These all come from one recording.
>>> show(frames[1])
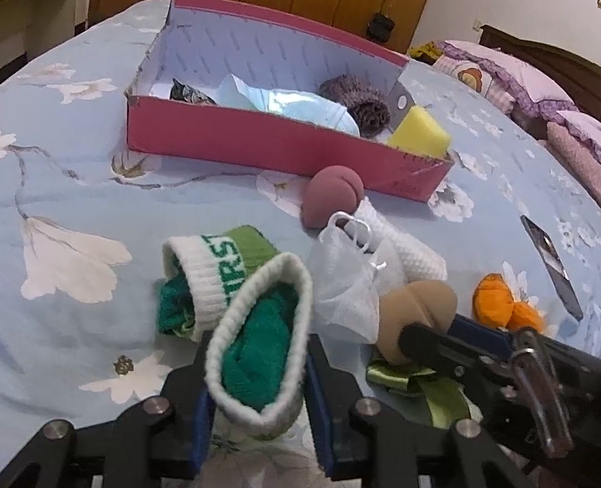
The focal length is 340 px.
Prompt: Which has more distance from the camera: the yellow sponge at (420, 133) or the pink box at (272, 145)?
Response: the yellow sponge

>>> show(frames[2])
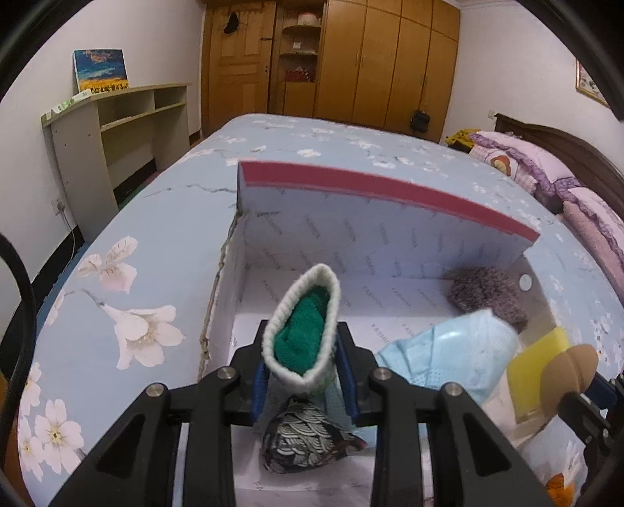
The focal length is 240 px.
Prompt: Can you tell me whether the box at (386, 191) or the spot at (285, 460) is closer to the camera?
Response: the spot at (285, 460)

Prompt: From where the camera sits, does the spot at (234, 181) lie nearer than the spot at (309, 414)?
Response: no

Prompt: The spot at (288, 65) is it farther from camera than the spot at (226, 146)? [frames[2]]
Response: yes

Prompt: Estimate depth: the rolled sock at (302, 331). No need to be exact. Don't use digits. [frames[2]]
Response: ten centimetres

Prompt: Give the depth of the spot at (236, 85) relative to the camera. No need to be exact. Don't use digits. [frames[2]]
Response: two hundred thirty-three centimetres

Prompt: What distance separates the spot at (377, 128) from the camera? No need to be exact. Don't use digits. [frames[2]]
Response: two hundred thirty-four centimetres

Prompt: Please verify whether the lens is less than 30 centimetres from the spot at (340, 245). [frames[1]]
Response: yes

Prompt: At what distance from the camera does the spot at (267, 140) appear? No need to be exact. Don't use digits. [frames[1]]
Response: twenty-three centimetres

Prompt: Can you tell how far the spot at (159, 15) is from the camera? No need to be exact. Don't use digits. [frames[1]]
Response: sixty-seven centimetres

